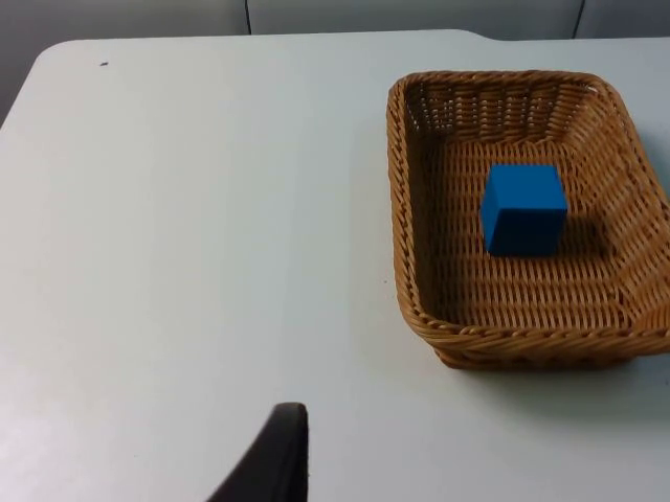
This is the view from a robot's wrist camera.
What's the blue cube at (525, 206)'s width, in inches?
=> 2.7 in
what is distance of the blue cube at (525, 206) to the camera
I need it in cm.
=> 46.7 cm
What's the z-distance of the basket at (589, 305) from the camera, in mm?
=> 472 mm
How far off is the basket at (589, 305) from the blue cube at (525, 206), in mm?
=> 87 mm
